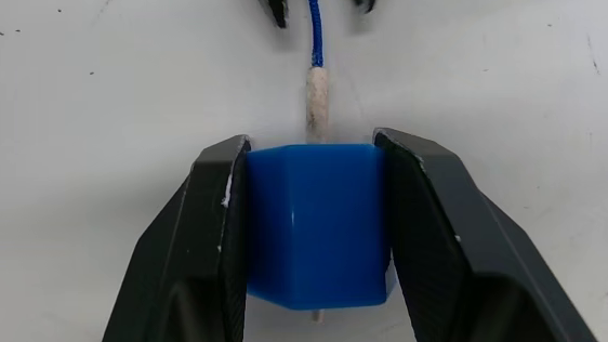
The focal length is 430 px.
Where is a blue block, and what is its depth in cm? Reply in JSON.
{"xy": [313, 221], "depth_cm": 7.6}
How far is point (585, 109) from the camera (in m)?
0.111
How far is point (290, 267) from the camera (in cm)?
7.4
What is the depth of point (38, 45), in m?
0.110
